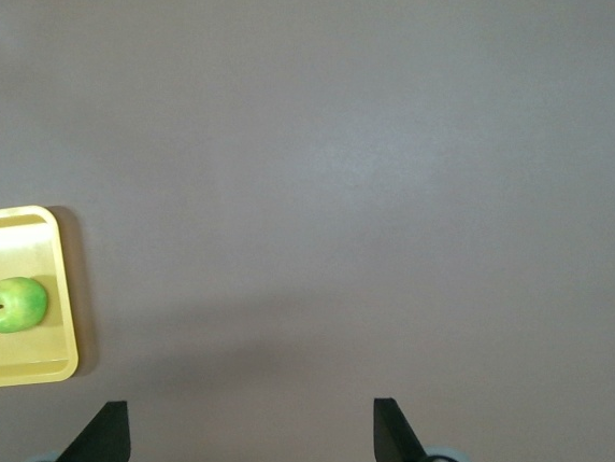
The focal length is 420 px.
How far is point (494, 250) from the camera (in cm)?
58.5
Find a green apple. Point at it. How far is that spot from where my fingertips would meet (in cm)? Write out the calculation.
Where the fingertips would meet: pixel (251, 407), depth: about 16.4 cm
Green apple: pixel (12, 305), depth: about 56.4 cm
Ahead = object depth - fingertip depth = 56.4 - 16.4 = 40.0 cm
Right of the fingertips: about -35.3 cm
Down from the fingertips: about 0.8 cm
Total distance = sqrt(ahead^2 + right^2 + down^2) = sqrt(40.0^2 + (-35.3)^2 + 0.8^2) = 53.4 cm
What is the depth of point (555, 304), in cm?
58.5
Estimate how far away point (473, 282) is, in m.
0.591
